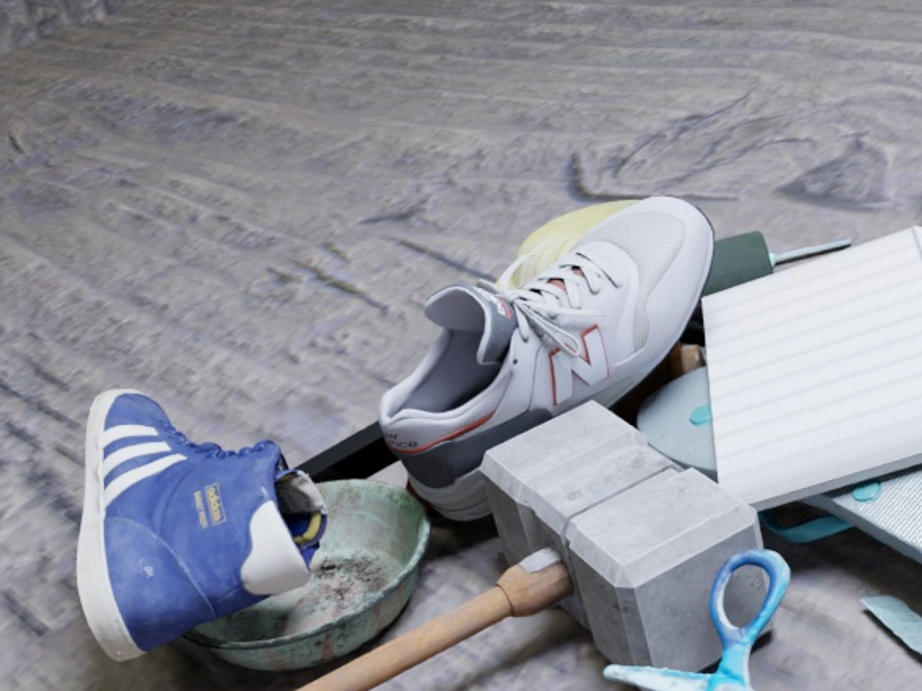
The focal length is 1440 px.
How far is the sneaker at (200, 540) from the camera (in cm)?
83.1
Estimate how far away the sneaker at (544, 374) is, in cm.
82.3
